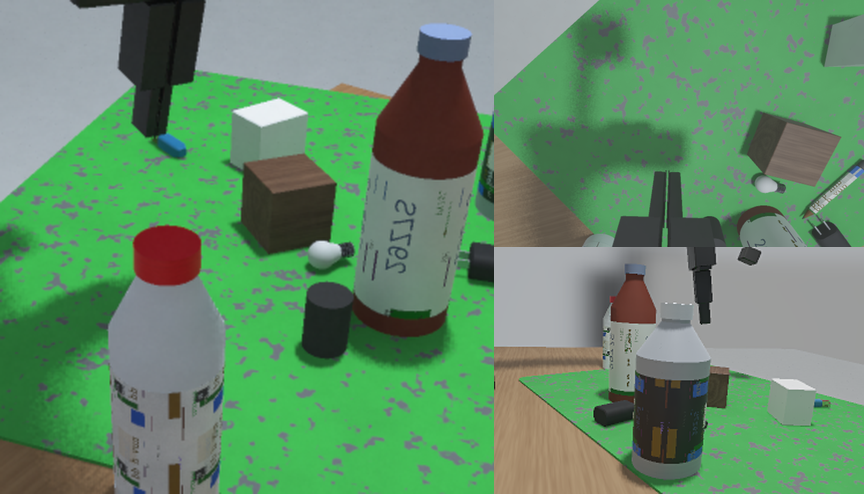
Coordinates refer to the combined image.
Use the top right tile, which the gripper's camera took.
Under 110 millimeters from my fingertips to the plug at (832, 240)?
No.
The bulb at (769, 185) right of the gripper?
Yes.
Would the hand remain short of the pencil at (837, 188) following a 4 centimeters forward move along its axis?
Yes.
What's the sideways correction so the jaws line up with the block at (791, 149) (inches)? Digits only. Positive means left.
-4.5
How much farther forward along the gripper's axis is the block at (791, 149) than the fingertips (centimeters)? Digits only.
5.8
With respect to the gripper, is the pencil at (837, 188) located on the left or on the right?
right
